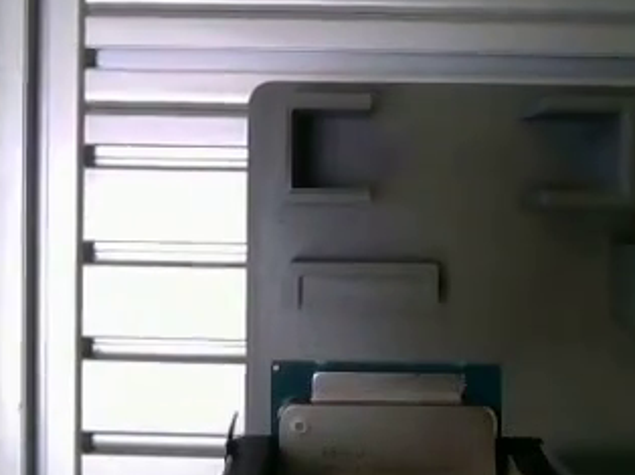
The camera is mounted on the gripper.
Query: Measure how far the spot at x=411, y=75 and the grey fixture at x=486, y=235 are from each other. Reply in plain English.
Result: My estimate is 7.1cm.
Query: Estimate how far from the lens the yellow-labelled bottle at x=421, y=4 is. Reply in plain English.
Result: I don't see any yellow-labelled bottle in this image.
